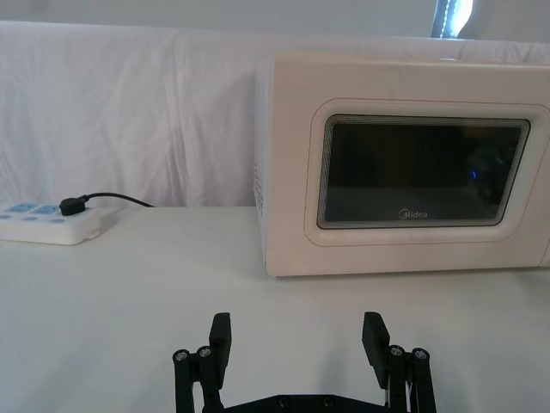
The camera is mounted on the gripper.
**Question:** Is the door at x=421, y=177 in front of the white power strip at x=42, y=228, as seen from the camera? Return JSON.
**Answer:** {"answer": true}

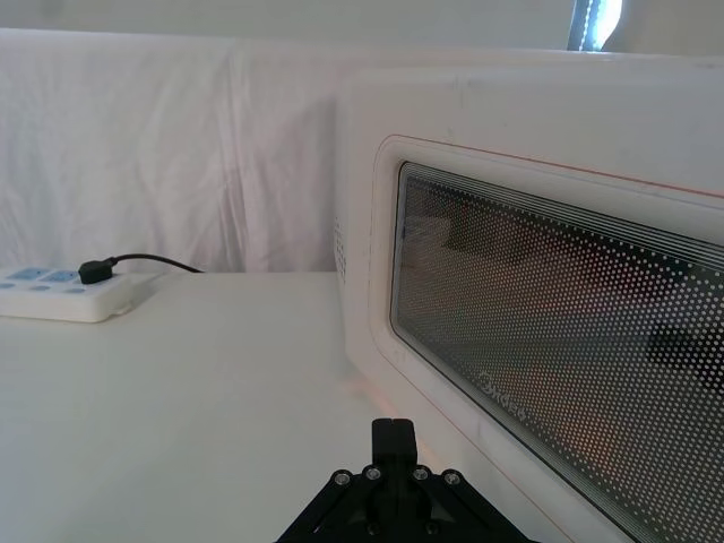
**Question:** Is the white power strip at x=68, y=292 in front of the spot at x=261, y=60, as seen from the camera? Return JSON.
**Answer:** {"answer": true}

